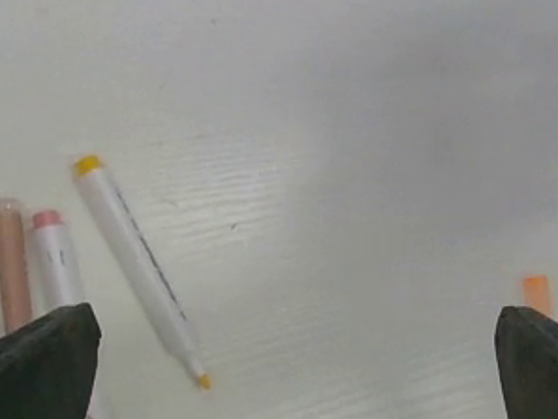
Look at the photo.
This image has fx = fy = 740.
need distance the spot at pixel [481, 168] to the spot at pixel [493, 228]
Measure in mm.
Answer: 33 mm
Quick check: how far is the spot at pixel [217, 297] from the spot at pixel [391, 42] (mm)?
Answer: 162 mm
Need depth of the spot at pixel [183, 38] from the camera. Measure in mm.
Answer: 344 mm
Depth ordering question: the spot at pixel [481, 168] in front of the spot at pixel [217, 297] relative to the camera? Return a boolean.
Answer: false
The spot at pixel [391, 42] is how far from the camera (mm)?
Answer: 384 mm
is the spot at pixel [493, 228] closer than 700 mm to the camera
Return a boolean.
Answer: true
From this vantage point, how far off is the spot at pixel [325, 143] (mm)?
Answer: 362 mm
Kindly provide the distance between the spot at pixel [153, 29] and the spot at pixel [183, 38]. Measure in mm.
Answer: 14 mm
